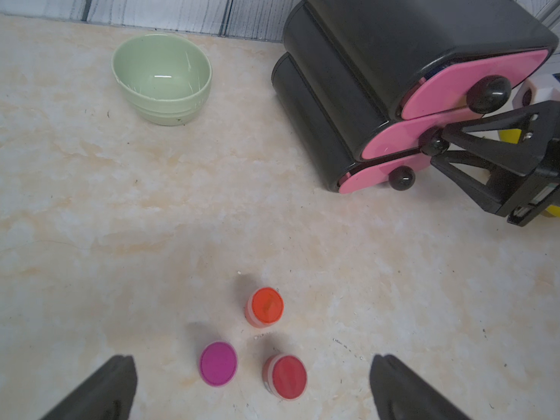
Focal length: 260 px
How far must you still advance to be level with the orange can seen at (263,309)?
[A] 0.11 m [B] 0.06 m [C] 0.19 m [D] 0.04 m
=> [A]
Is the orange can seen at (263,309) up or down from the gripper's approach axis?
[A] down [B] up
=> [A]
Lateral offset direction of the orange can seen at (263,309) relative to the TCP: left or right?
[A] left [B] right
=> [B]
